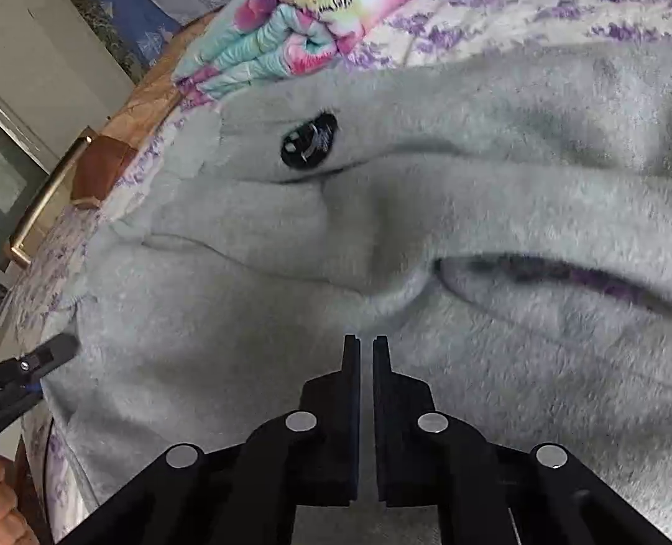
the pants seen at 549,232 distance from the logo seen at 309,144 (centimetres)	13.6
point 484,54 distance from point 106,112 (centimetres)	167.7
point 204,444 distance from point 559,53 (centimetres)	25.6
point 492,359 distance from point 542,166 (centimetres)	7.5
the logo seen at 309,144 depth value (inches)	7.9
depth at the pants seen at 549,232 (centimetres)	10.9
